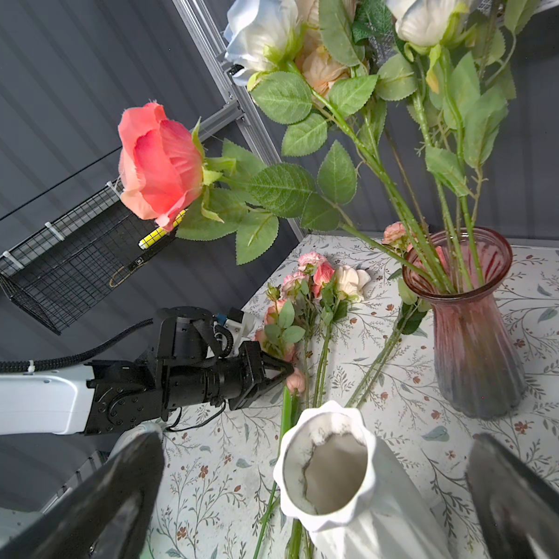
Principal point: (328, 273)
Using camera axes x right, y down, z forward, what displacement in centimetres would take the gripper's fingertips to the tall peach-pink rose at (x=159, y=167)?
-9.9, -11.3, 10.7
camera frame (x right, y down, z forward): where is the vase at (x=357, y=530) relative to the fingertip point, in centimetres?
2.6, 9.3, 9.0
